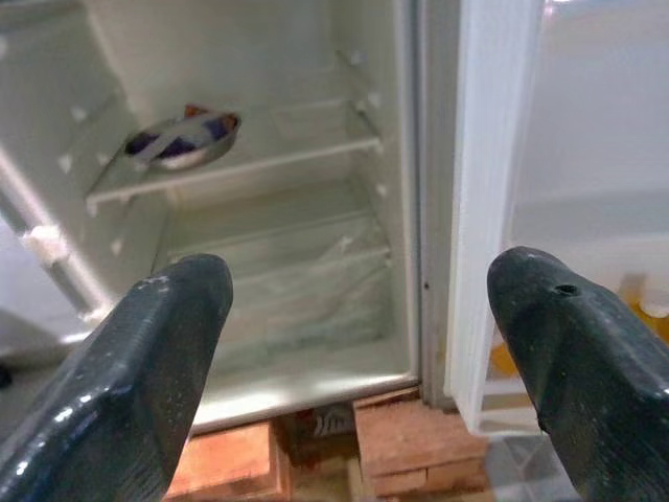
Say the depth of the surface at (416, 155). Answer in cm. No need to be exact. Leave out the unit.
47
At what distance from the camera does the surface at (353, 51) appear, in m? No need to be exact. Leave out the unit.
0.56
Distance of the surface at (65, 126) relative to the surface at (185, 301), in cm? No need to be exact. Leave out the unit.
60
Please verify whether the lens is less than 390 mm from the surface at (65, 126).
no
